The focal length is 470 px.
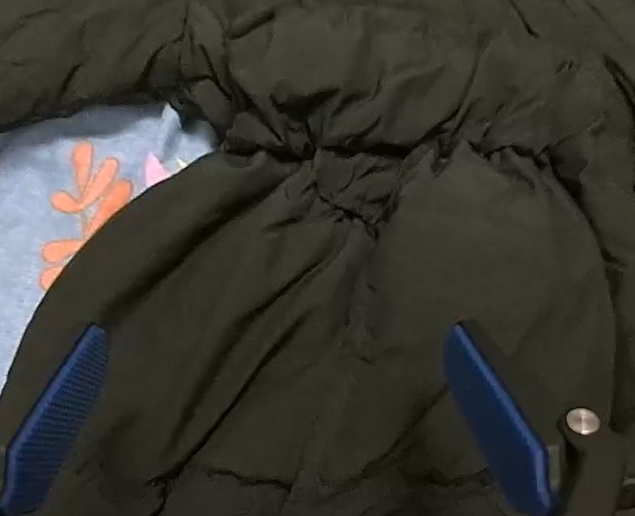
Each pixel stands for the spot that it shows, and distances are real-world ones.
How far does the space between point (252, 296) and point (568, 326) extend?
12.0cm

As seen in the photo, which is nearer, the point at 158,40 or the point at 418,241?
the point at 418,241

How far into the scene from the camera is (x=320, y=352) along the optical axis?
168 mm

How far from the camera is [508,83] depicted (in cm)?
22.2

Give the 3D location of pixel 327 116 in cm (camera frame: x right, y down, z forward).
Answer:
(0.5, -6.1, 19.9)

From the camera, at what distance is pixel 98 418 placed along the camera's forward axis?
6.09 inches

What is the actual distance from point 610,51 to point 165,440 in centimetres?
33.7

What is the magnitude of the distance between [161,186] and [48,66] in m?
0.12

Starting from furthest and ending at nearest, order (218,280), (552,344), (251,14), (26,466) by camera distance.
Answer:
(251,14) → (218,280) → (552,344) → (26,466)

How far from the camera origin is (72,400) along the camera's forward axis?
0.283 feet

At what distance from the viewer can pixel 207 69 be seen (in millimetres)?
222

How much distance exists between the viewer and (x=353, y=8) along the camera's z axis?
0.762 feet

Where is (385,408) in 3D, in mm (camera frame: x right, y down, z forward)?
(23, 51, 153)

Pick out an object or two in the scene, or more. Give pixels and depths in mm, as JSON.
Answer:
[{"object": "coat", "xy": [403, 155], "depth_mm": 210}]

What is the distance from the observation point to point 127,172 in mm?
229

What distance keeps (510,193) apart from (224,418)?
146 mm

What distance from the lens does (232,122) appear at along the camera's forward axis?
0.21 meters

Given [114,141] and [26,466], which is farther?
[114,141]
